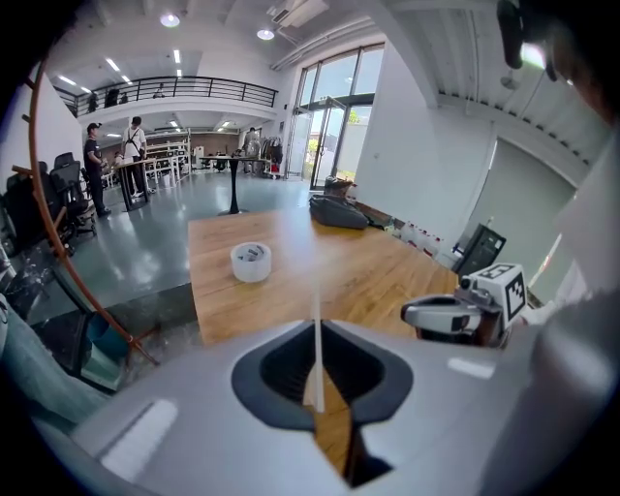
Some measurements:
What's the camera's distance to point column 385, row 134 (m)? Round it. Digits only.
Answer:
2.3
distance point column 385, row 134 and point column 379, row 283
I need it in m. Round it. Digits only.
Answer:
3.2
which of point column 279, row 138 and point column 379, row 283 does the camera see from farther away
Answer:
point column 279, row 138
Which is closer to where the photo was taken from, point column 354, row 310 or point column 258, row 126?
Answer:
point column 354, row 310
